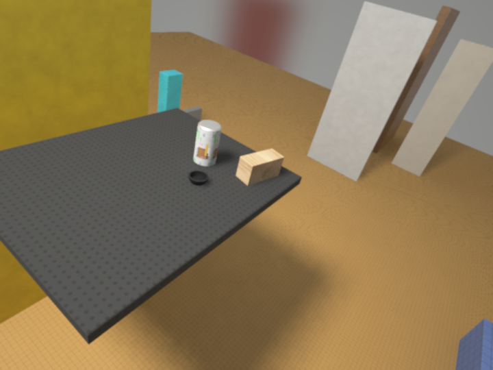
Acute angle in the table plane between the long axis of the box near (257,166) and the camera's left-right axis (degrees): 41°
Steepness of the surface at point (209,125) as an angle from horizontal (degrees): 1°
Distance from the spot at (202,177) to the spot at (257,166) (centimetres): 15.4 cm
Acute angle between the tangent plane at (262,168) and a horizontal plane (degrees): 90°
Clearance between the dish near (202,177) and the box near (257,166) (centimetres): 9.3 cm
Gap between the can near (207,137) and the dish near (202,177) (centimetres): 4.8 cm
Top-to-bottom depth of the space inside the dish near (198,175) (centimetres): 1.4 cm
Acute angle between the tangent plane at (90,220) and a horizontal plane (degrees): 0°
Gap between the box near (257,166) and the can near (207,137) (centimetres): 7.5 cm
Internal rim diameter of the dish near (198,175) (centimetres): 4.5 cm
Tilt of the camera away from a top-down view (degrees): 56°
